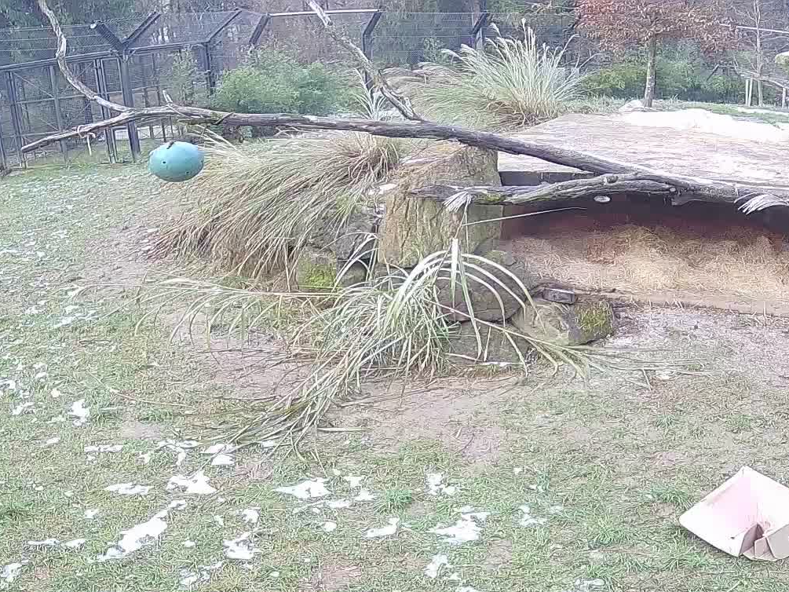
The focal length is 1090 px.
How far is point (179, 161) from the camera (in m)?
5.352
